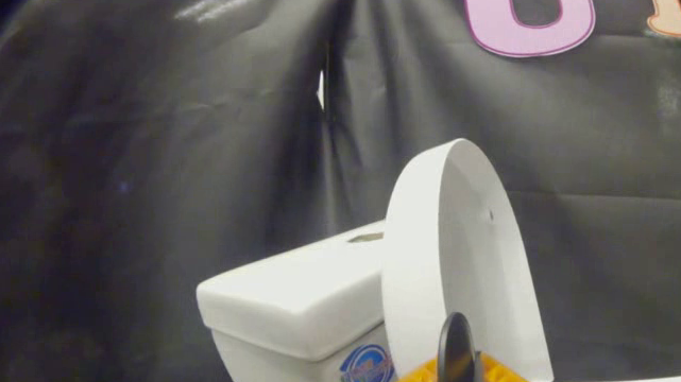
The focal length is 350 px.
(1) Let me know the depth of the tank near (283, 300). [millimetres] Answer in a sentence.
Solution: Relative to the camera, the tank near (283, 300) sits at a depth of 176 millimetres.
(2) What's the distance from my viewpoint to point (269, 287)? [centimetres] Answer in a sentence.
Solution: The depth of point (269, 287) is 20.1 centimetres.
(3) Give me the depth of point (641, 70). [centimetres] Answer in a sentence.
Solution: Seen from the camera, point (641, 70) lies at a depth of 46.6 centimetres.
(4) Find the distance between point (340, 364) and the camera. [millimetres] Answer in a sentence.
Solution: From where the picture was taken, point (340, 364) is about 173 millimetres away.
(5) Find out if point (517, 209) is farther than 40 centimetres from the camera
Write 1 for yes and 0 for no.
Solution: 1
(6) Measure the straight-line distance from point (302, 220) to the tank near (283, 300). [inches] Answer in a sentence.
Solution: Taking depth into account, point (302, 220) and the tank near (283, 300) are 18.1 inches apart.
